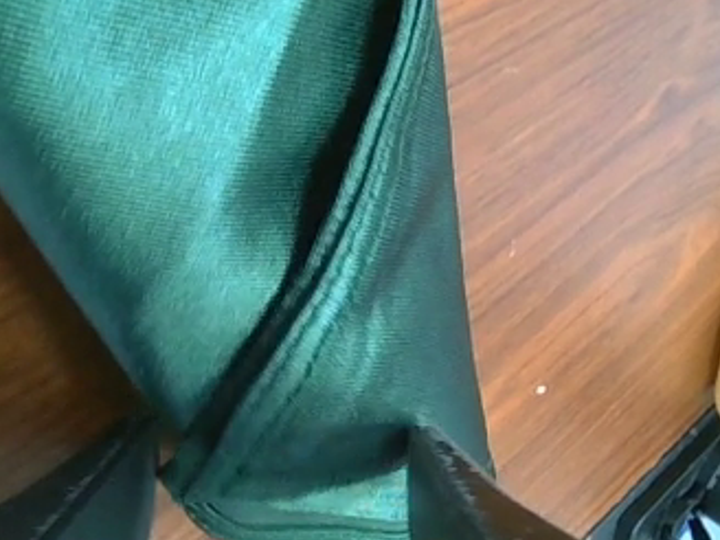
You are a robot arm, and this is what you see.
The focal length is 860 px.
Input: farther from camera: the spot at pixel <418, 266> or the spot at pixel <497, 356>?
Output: The spot at pixel <497, 356>
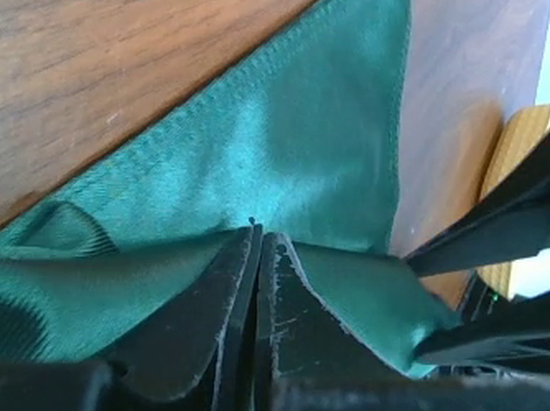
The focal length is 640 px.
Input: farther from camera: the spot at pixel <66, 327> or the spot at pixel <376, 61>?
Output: The spot at pixel <376, 61>
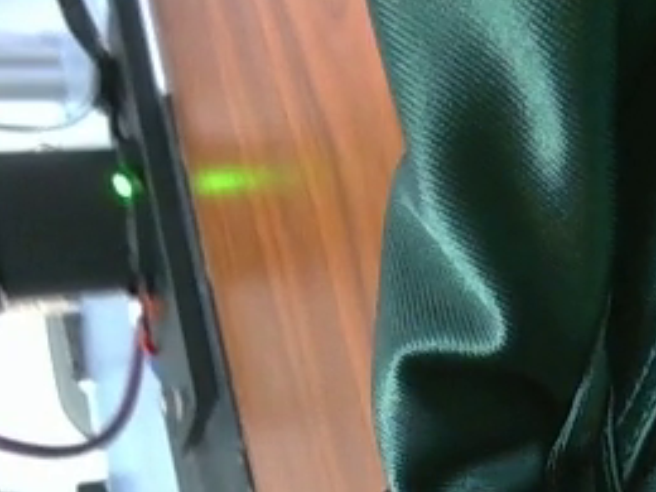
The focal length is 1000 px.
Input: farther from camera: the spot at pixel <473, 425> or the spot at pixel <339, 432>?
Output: The spot at pixel <339, 432>
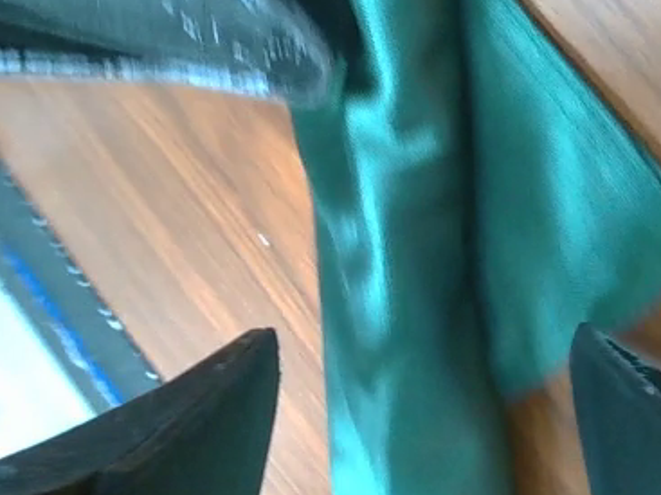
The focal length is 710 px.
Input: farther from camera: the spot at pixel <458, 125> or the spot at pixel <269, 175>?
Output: The spot at pixel <269, 175>
